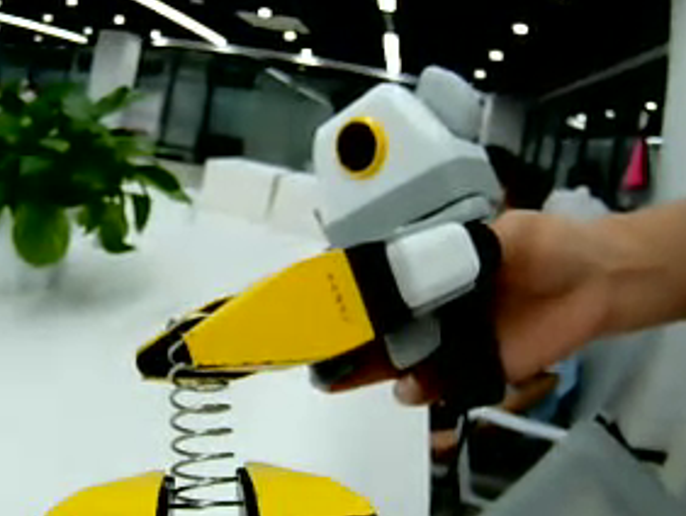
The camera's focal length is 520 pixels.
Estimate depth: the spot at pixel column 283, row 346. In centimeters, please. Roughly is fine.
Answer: 12 cm or so.
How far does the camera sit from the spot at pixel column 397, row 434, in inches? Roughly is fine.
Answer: About 21 in.
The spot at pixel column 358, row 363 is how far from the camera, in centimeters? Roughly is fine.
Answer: Looks like 22 cm.
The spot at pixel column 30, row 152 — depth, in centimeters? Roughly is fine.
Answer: Around 53 cm.
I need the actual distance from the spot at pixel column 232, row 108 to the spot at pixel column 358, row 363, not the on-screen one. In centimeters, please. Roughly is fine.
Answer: That's roughly 556 cm.
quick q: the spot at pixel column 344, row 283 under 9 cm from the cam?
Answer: No
